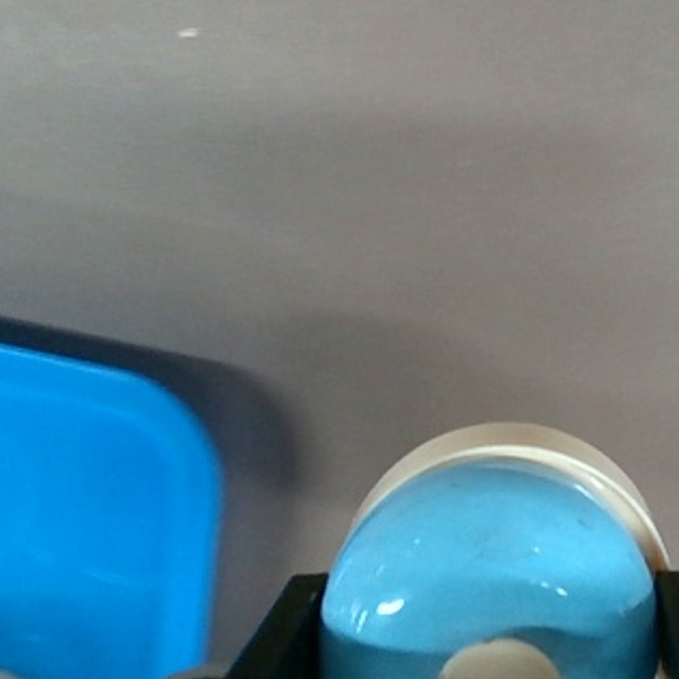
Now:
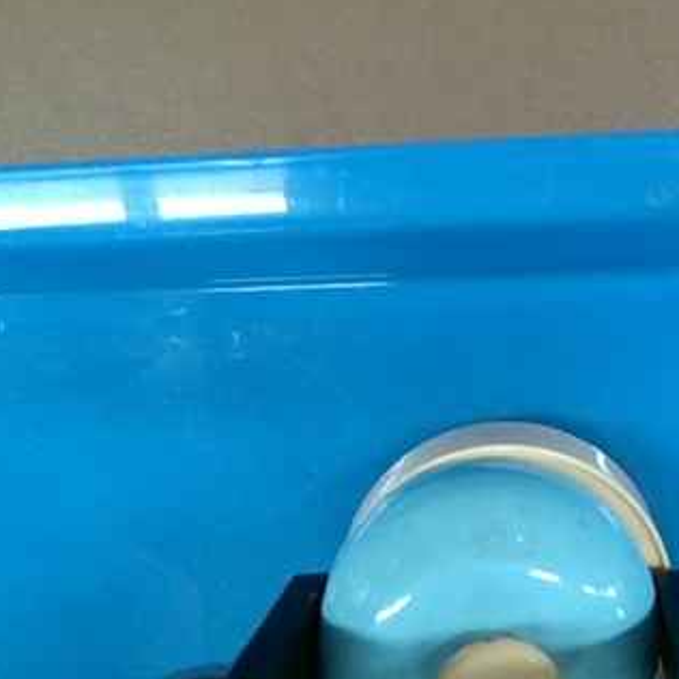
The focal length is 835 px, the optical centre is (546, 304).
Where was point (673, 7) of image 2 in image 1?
[137, 264]
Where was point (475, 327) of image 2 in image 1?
[4, 410]
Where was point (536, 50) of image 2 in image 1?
[59, 267]
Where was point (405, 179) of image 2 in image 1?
out of view
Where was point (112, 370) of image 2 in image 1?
out of view
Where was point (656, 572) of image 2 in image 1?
on the gripper
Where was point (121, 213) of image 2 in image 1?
out of view
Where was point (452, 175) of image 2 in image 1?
out of view
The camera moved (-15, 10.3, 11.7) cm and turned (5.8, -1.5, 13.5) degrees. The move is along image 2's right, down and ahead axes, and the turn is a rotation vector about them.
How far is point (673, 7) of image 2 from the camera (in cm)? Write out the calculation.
Match in image 1: (137, 264)
Lens distortion: small
Without the rotation = (137, 264) rotated by (-5.8, 1.5, -13.5) degrees = (173, 441)
Disparity in x = 173 − 673 = -500 px
Pixels from centre = 173 − 546 = -373 px
Depth = (focal length × move right − pixels from centre × move ahead) ÷ disparity = (835 × (-15) − (-373) × 11.7) ÷ (-500) = (-12525 − (-4364.1)) ÷ (-500) = -8160.9 ÷ (-500) = 16.3 cm
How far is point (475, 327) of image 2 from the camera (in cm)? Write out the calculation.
Match in image 1: (4, 410)
Lens distortion: too large to triangulate
Depth ≈ 16.7 cm
